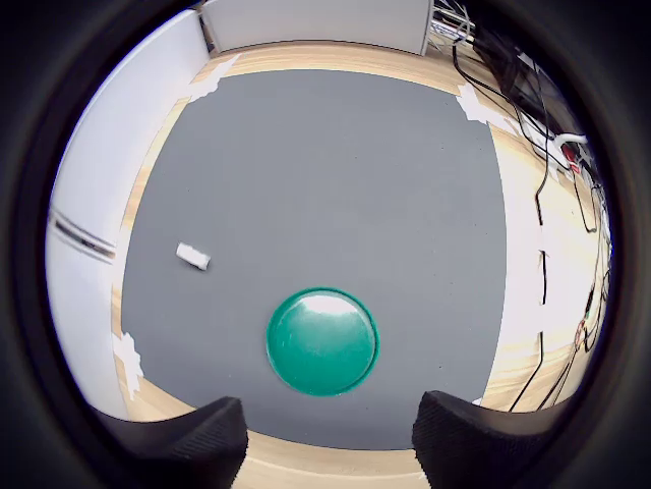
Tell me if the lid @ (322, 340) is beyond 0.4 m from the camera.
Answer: no
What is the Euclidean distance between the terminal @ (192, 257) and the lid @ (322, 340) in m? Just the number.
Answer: 0.124
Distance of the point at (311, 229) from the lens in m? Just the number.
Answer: 0.233
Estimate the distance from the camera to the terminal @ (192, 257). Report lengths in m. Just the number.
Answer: 0.214
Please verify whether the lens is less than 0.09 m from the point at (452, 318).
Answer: no
